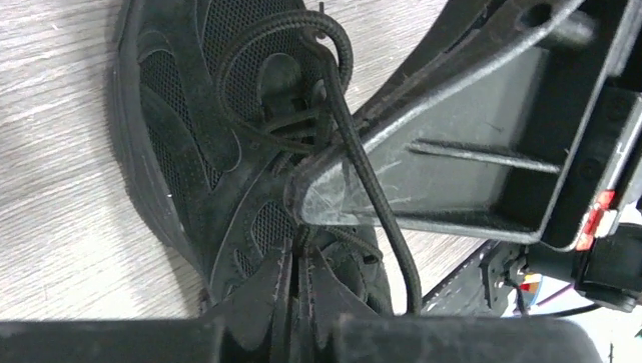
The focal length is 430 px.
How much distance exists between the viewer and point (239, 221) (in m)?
0.190

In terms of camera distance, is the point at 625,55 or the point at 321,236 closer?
the point at 625,55

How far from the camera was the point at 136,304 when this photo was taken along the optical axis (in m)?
0.232

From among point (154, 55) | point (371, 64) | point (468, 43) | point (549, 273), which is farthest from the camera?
point (549, 273)

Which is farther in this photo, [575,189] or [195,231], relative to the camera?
[195,231]

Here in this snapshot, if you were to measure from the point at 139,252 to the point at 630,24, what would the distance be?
226mm

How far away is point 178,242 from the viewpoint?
0.702 feet

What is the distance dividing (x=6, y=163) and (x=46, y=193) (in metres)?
0.021

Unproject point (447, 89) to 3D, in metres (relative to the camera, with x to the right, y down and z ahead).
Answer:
(0.033, -0.024, 0.114)

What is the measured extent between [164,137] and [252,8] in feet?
0.220

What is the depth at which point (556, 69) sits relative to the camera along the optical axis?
130 millimetres

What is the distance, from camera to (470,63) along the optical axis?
0.381ft

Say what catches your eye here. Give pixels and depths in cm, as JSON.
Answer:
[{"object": "shoe", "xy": [196, 103], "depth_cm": 18.2}]

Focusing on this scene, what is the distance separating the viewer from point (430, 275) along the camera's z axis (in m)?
0.425

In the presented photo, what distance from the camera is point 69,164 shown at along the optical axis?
0.201 metres

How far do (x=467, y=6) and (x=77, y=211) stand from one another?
0.191 meters

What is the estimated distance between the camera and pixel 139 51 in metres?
0.184

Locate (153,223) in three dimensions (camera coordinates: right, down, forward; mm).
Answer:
(-86, 22, 218)
